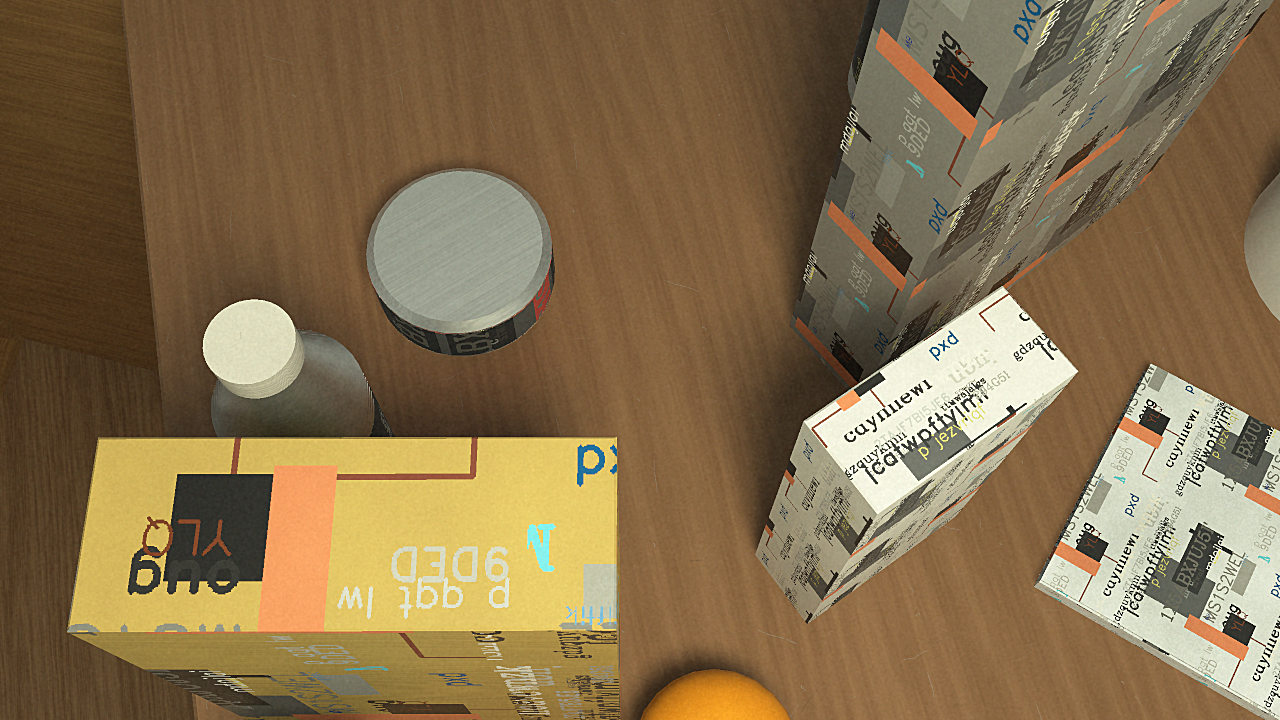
est. distance the surface at (187, 676) to the can at (461, 261) ... 9 inches
farther from viewpoint the box at (907, 450) vs the surface at (1253, 442) ... the surface at (1253, 442)
camera-nearest of the surface at (98, 316) and the can at (461, 261) ... the can at (461, 261)
distance camera to the surface at (187, 676) ... 17 inches
